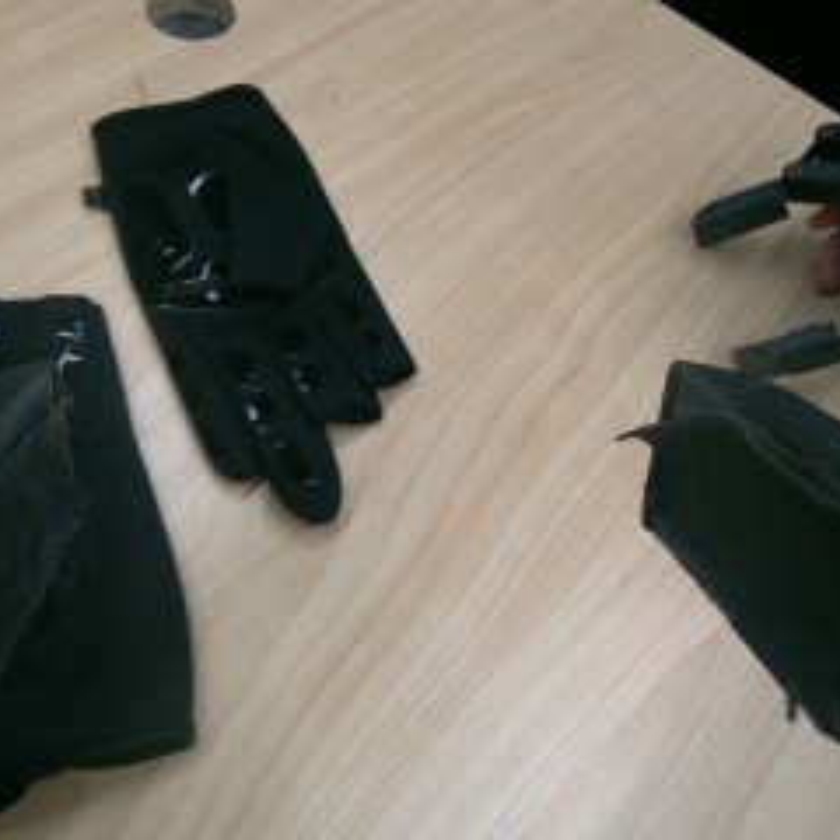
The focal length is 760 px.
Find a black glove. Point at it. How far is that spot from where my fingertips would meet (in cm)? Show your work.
Where the fingertips would meet: at (380, 463), depth ≈ 11.2 cm
Black glove: at (278, 337), depth ≈ 31.0 cm
Ahead = object depth - fingertip depth = 31.0 - 11.2 = 19.8 cm
Right of the fingertips ≈ -2.3 cm
Down from the fingertips ≈ -3.9 cm
Total distance = sqrt(ahead^2 + right^2 + down^2) = sqrt(19.8^2 + (-2.3)^2 + (-3.9)^2) = 20.3 cm
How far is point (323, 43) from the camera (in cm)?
43.7
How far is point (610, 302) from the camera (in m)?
0.368
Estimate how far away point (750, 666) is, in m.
0.286
